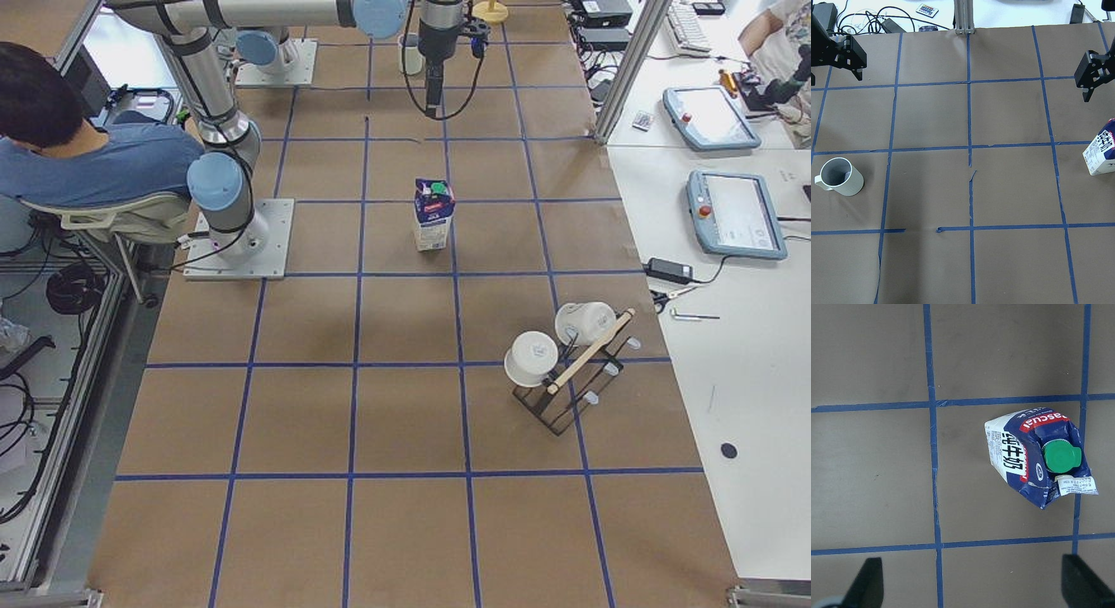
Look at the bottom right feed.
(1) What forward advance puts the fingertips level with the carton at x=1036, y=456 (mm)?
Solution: 138 millimeters
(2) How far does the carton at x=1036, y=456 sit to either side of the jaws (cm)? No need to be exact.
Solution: 7 centimeters right
